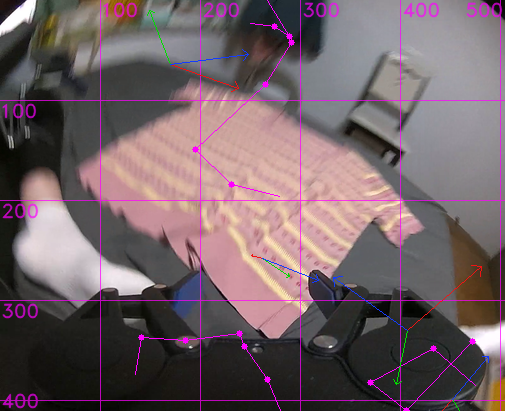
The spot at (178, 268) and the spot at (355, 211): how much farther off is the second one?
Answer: 159 millimetres
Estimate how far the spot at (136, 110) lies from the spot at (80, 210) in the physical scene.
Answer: 340 millimetres
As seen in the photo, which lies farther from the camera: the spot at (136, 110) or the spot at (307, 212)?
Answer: The spot at (136, 110)
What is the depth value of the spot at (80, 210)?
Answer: 295 millimetres
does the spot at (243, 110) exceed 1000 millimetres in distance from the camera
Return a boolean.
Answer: False
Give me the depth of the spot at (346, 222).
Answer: 427 millimetres
